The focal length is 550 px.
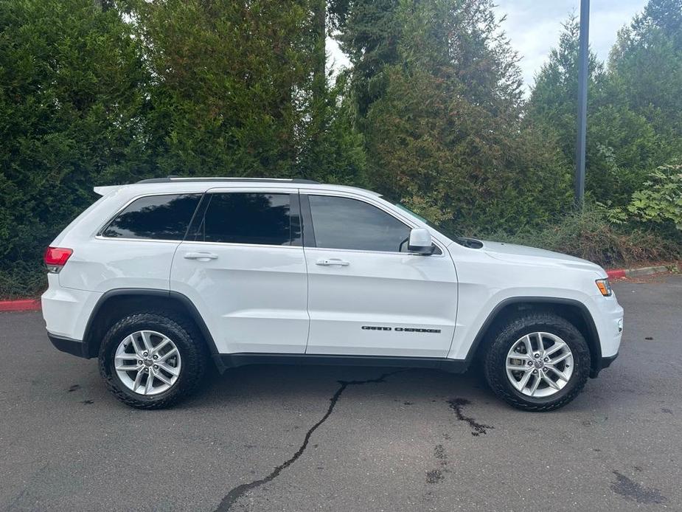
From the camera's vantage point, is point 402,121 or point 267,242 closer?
point 267,242

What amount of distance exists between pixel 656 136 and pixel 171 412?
12.2 meters

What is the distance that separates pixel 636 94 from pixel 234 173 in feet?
33.3

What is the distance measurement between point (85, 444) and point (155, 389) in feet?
2.21

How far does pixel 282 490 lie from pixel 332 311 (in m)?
1.41

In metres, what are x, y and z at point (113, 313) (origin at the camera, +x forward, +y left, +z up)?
(4.38, 1.82, -0.46)

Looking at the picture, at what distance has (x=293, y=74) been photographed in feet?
28.9

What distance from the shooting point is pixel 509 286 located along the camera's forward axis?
4.18 meters

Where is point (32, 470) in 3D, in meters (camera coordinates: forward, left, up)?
(3.40, 1.91, -1.33)

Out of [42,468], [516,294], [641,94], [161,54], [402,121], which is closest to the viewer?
[42,468]

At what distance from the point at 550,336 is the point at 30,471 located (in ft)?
12.1

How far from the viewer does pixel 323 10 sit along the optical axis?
10.0m

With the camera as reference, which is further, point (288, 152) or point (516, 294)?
point (288, 152)

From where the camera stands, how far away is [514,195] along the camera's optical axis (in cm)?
1062

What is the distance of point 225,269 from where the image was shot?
13.8 ft

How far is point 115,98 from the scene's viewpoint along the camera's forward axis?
8320 mm

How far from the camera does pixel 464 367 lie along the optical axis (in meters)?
4.30

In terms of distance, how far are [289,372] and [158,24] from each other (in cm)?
633

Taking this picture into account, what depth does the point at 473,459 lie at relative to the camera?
355 centimetres

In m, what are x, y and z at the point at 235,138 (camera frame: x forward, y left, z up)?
(8.66, 1.67, 1.86)

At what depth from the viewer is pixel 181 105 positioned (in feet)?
28.1

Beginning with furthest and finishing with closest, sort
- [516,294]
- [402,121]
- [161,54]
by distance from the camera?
[402,121], [161,54], [516,294]

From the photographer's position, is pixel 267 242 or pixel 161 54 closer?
pixel 267 242
